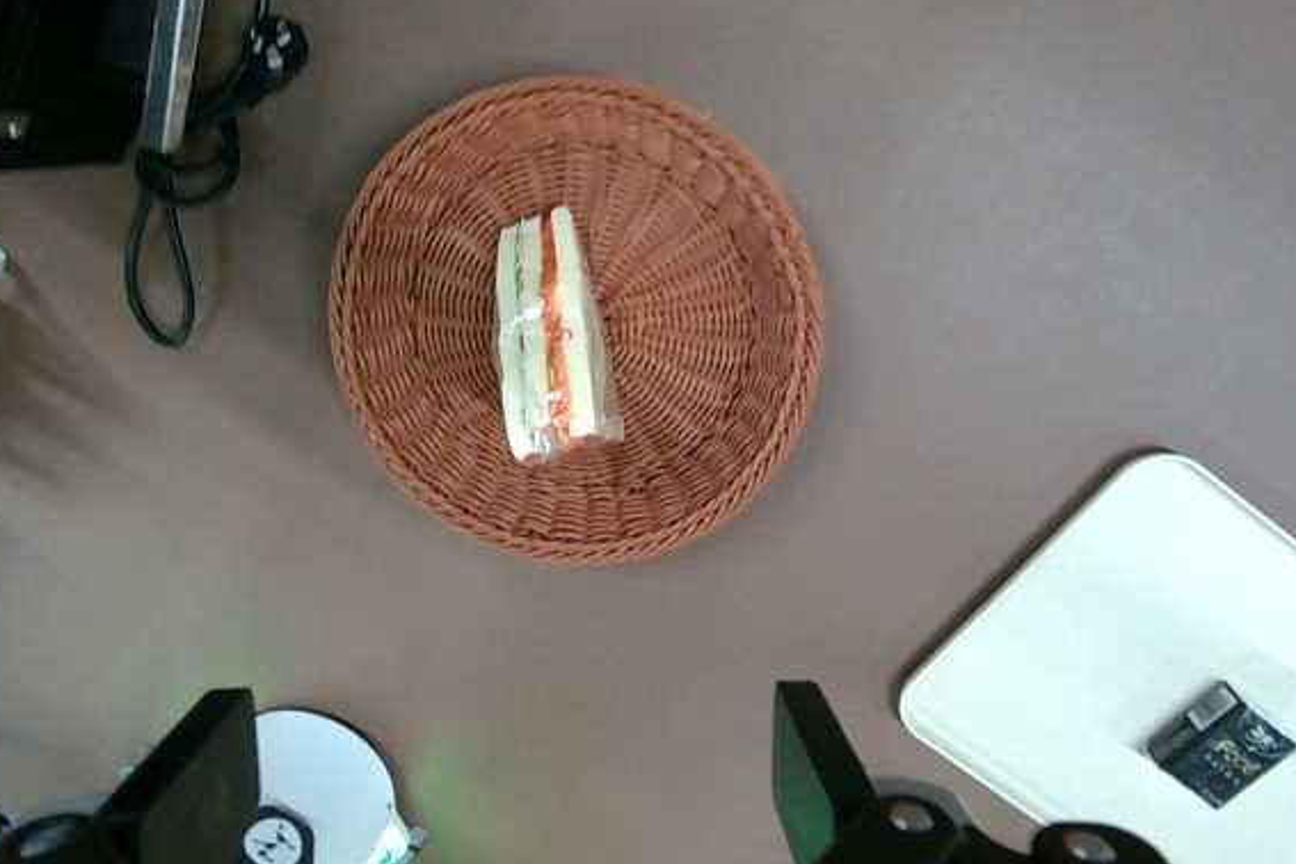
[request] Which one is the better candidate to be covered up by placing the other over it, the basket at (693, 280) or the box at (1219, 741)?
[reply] the box
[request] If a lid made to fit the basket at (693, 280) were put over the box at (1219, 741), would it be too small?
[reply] no
